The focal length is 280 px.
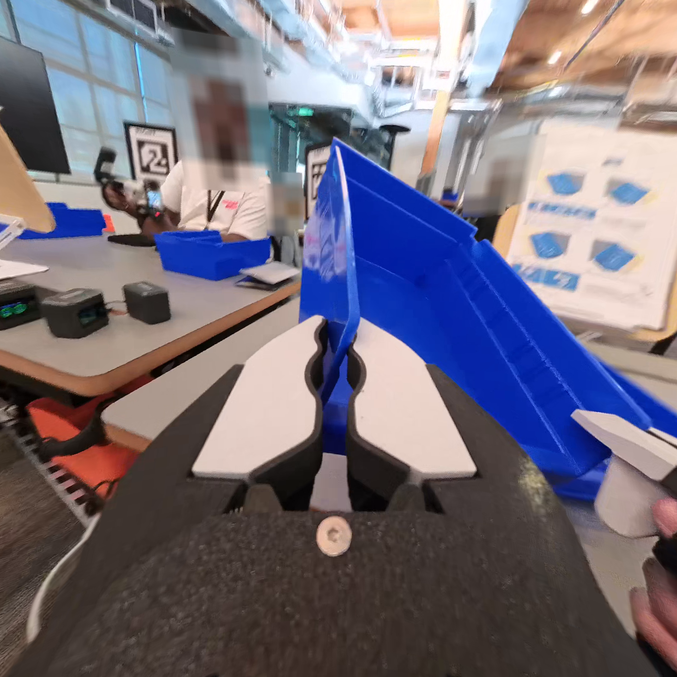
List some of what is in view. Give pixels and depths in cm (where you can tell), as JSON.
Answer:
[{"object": "grey tabletop", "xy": [204, 389]}, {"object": "empty blue plastic bin", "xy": [420, 292], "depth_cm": 38.4}]

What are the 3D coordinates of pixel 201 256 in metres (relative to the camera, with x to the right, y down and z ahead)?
(-0.376, -0.224, 0.777)

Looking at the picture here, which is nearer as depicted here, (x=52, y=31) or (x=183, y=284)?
(x=183, y=284)

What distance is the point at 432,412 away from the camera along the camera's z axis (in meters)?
0.078

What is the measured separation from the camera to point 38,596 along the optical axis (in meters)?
0.691

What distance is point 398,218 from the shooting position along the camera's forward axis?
0.341m

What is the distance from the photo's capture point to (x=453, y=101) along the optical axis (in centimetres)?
451.1

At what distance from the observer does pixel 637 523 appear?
163 mm

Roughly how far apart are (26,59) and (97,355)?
395.5 centimetres

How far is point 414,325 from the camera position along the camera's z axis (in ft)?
1.031

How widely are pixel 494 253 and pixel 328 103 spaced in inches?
228.92

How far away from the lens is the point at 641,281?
1.771 feet

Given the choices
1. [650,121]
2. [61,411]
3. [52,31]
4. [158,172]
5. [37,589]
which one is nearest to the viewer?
[37,589]

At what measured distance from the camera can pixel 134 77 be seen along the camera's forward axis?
430.6cm

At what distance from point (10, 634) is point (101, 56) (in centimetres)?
612.3

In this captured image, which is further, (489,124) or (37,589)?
(489,124)

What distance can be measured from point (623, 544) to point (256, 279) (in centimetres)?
83.7

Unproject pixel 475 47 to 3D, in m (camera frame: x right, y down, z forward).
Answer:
(1.475, -3.122, 3.050)
